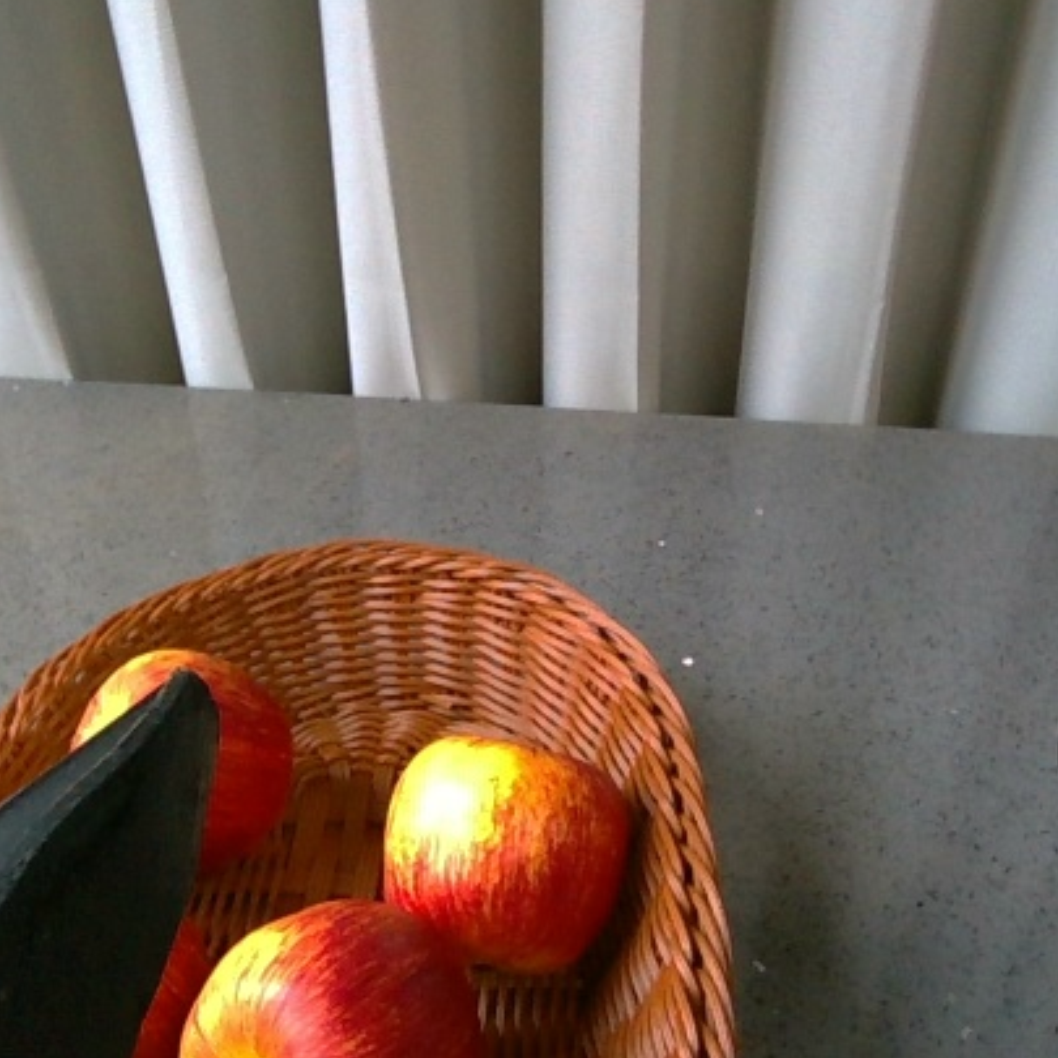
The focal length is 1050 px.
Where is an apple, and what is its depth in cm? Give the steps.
Location: (340, 1004)
Edges: (199, 1000), (476, 1000)
Size in pixels = 476 - 199 = 277 px
Actual size ≈ 6.8 cm
Distance from the camera = focal length * actual size / size in pixels = 1050 * 6.8 / 277 = 25.8 cm
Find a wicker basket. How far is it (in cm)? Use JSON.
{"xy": [387, 643], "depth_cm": 43.0}
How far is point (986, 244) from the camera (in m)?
0.630
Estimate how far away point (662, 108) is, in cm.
58.2
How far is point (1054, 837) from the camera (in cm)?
39.2
